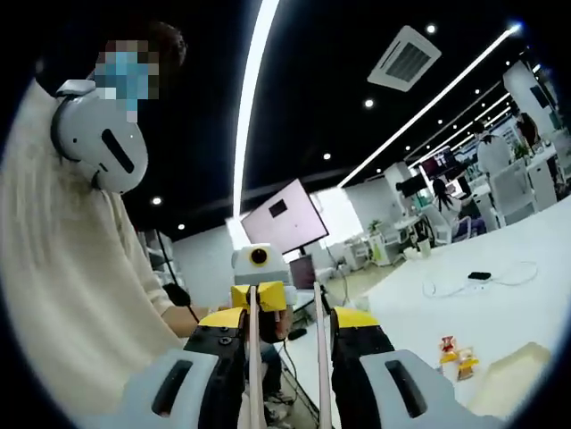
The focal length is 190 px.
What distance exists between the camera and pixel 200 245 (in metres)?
4.50

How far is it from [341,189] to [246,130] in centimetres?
448.3

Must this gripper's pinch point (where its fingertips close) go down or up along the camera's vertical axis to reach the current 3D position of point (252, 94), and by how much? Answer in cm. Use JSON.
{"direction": "up", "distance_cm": 123.9}

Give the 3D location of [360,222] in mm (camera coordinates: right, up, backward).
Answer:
(2191, -37, -5501)

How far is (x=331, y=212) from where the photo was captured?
5611 millimetres

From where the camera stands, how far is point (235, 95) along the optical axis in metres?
1.77

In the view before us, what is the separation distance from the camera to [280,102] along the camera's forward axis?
2133 millimetres

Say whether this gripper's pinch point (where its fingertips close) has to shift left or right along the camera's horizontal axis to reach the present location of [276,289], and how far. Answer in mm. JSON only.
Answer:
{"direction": "left", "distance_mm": 22}

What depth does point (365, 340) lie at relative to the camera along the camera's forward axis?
65 mm

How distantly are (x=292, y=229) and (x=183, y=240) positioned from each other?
14.468 ft

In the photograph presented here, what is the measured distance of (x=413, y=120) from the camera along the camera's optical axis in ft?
9.53

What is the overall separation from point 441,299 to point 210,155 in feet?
10.12

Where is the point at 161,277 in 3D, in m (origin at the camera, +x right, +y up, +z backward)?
(-1.616, -0.701, -1.906)

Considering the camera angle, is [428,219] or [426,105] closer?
[428,219]

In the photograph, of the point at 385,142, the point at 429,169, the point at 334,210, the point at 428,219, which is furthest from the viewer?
the point at 334,210

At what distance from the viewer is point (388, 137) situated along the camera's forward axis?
11.885 feet

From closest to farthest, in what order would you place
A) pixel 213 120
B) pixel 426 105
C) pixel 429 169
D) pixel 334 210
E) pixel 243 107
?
pixel 243 107, pixel 213 120, pixel 429 169, pixel 426 105, pixel 334 210

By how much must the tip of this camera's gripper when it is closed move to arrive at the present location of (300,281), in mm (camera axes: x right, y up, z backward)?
(63, -353, -1109)

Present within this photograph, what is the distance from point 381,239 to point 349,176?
92.29 inches

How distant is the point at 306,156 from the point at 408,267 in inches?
128.39

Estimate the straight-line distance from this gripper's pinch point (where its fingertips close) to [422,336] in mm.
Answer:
529

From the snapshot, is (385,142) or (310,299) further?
(385,142)

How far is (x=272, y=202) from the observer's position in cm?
114.3

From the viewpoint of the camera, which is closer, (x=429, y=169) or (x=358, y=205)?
(x=429, y=169)

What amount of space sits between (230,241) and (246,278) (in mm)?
4661

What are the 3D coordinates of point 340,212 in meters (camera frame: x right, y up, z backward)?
(1.560, 0.290, -5.627)

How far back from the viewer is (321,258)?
5.12 meters
